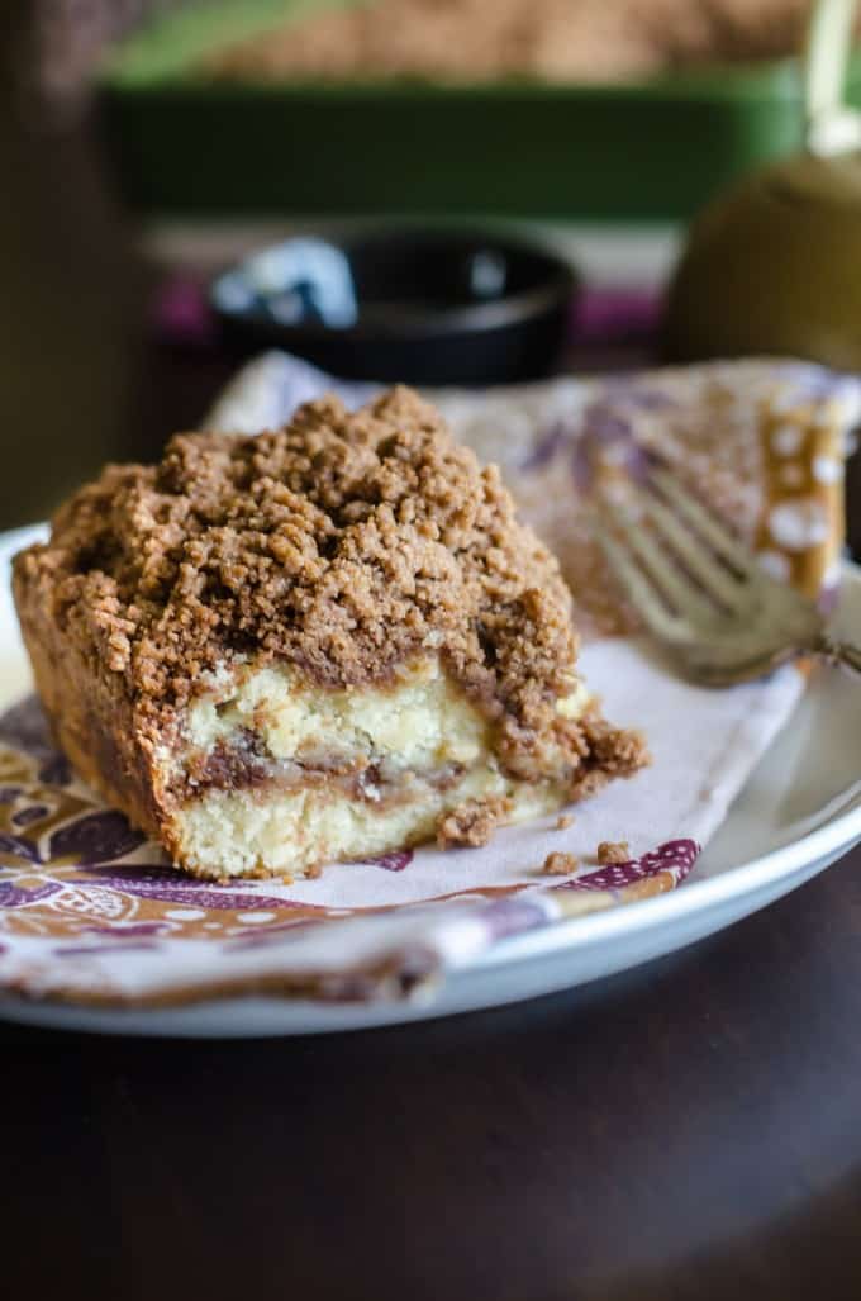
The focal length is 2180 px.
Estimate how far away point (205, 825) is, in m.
0.308
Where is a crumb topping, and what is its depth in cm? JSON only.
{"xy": [317, 568], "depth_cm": 30.6}
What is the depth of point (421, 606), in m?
0.310
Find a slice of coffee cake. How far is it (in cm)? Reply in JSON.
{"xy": [312, 642], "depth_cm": 30.4}
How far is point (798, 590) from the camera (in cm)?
36.3
